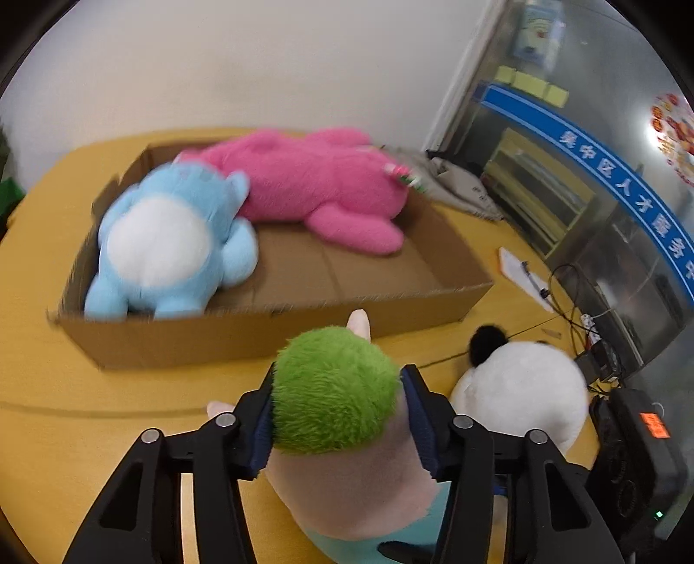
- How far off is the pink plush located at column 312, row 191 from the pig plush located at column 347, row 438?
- 29.9 centimetres
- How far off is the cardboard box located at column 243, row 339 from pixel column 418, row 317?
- 17.7 centimetres
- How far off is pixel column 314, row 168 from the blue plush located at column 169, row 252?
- 21.4 centimetres
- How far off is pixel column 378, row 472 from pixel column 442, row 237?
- 35.1 centimetres
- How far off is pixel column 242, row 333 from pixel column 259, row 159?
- 21.7 centimetres
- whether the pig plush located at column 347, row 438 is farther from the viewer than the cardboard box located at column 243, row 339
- nope
